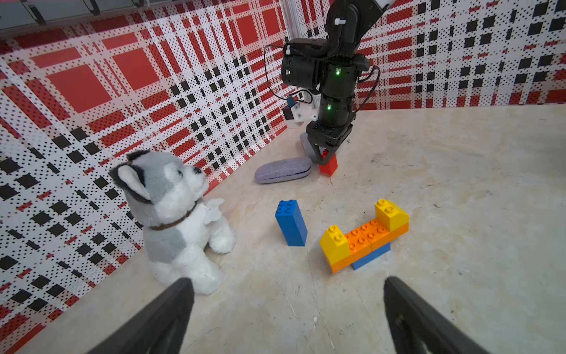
> Along the image's horizontal, which way should someone push the plush husky at [166, 187] to move it toward the tall blue lego brick at [287, 215], left or right?
Right
> If things can only be pushed leftward in the camera's view, which of the plush husky at [166, 187] or the tall blue lego brick at [287, 215] should be pushed to widen the gap between them?
The plush husky
